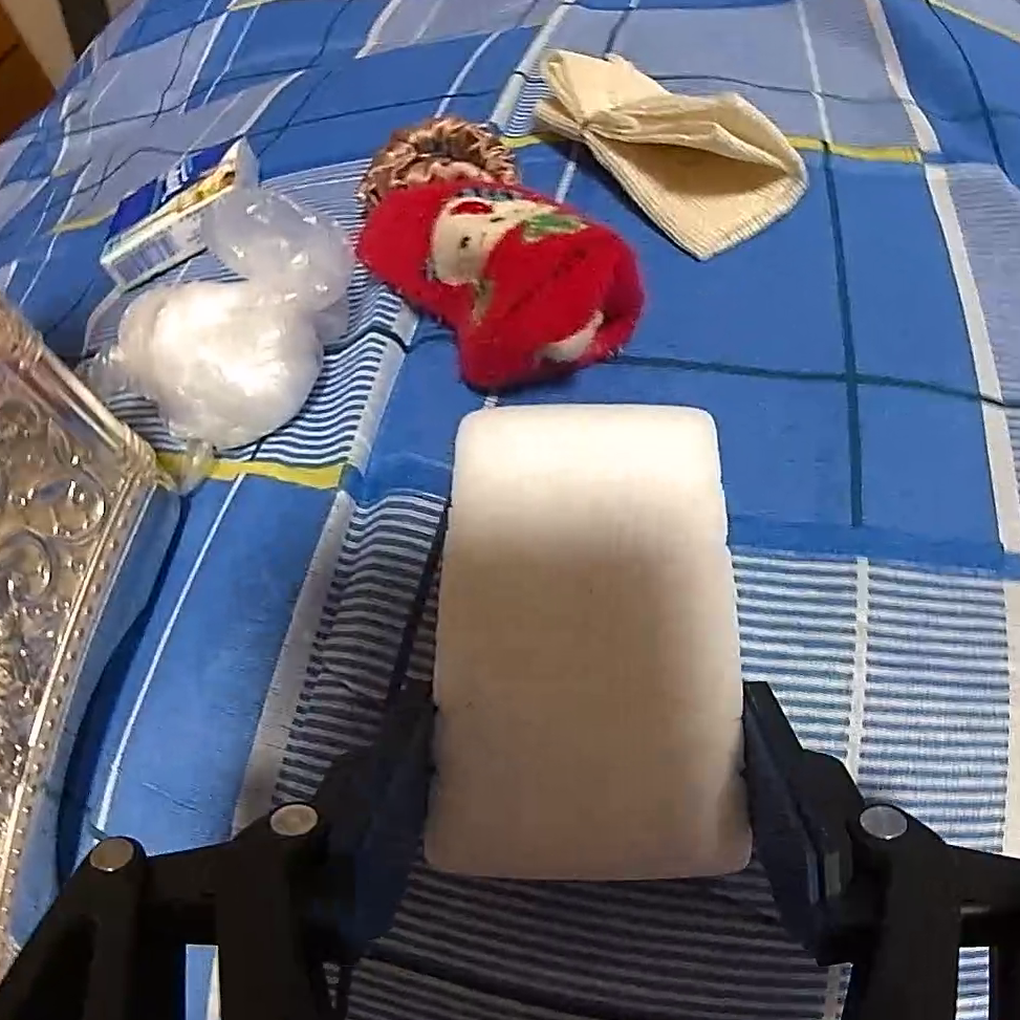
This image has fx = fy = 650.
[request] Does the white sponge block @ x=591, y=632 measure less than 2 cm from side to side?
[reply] no
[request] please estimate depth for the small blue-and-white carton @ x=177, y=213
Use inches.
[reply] 8.1 in
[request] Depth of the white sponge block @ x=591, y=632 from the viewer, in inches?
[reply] 4.5 in
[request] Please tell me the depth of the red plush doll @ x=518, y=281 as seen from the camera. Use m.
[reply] 0.137 m
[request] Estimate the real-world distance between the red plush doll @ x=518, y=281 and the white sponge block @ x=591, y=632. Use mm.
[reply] 79 mm
